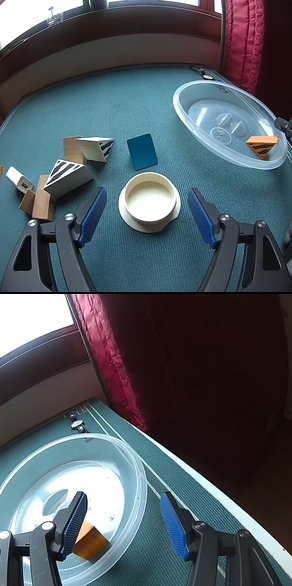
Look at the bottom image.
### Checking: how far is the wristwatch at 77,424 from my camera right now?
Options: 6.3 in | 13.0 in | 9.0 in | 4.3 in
13.0 in

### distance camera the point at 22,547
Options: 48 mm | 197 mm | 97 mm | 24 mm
48 mm

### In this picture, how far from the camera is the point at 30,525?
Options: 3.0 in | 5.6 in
5.6 in

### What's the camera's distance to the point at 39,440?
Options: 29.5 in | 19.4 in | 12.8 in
12.8 in

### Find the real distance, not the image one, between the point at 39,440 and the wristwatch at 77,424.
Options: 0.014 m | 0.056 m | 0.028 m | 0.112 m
0.112 m

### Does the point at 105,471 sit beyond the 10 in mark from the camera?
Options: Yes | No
No

